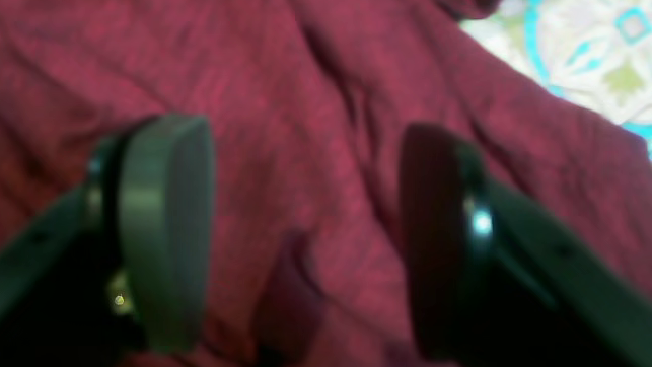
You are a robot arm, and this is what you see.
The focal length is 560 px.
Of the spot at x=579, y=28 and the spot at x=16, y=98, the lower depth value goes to the spot at x=16, y=98.
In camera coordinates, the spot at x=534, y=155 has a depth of 216 millimetres.
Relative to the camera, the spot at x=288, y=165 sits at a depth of 184 millimetres.
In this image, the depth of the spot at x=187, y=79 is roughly 194 millimetres.
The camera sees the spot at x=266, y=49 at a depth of 194 millimetres.
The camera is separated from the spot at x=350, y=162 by 185 millimetres.
